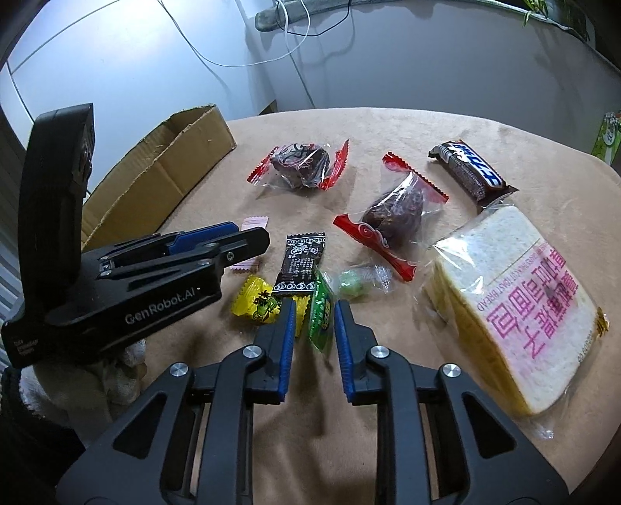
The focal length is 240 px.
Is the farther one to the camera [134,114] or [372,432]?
[134,114]

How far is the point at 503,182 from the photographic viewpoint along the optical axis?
0.429ft

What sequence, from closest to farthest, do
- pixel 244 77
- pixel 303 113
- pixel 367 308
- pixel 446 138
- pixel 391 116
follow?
1. pixel 367 308
2. pixel 446 138
3. pixel 391 116
4. pixel 303 113
5. pixel 244 77

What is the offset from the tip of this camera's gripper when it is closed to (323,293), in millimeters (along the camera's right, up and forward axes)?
(5, 11, 0)

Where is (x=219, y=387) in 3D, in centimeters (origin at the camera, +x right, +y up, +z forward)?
(-2.7, -4.2, 5.8)

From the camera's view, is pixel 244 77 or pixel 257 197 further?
pixel 244 77

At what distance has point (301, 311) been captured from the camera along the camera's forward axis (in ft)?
0.424

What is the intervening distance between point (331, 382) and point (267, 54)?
809 mm

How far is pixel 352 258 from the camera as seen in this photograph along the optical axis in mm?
151

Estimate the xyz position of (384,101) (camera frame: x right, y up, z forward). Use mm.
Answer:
(207, 414, 573)

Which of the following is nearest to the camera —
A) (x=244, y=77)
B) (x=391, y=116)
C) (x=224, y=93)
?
(x=391, y=116)

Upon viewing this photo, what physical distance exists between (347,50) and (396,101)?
0.202m

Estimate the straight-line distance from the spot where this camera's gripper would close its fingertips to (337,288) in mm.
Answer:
19

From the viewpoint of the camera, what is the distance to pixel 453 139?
0.627 ft

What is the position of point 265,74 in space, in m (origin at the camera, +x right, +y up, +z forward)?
(-0.150, 0.555, 0.618)

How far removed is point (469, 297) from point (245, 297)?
124mm

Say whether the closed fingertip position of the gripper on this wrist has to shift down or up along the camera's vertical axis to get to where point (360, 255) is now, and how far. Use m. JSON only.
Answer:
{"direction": "up", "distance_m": 0.031}

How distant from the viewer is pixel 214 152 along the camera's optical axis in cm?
25.6

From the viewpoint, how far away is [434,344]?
0.354 ft

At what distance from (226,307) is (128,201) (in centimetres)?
15.3

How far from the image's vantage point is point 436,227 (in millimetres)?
147

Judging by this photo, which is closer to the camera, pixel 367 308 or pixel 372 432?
pixel 372 432

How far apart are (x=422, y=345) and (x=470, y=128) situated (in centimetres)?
23.0

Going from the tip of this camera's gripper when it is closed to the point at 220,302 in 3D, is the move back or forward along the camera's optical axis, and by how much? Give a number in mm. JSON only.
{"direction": "forward", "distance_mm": 26}

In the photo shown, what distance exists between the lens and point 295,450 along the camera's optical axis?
9.2 cm

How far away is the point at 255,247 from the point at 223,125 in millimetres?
190

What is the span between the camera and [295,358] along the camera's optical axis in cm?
12.3
